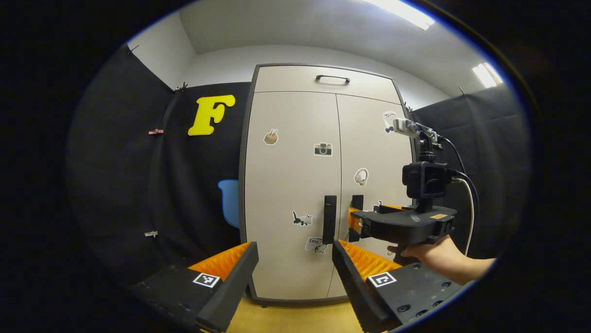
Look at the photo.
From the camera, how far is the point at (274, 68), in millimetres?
It's about 457 millimetres away.
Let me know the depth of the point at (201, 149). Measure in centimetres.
Close to 78.9 centimetres.
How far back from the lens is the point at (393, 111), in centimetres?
I'd say 43.6 centimetres.
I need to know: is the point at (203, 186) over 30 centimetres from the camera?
Yes.
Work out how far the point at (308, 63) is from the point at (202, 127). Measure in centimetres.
Best guess: 71.6 centimetres.
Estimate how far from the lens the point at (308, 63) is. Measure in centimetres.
Roughly 46.7 centimetres from the viewpoint.
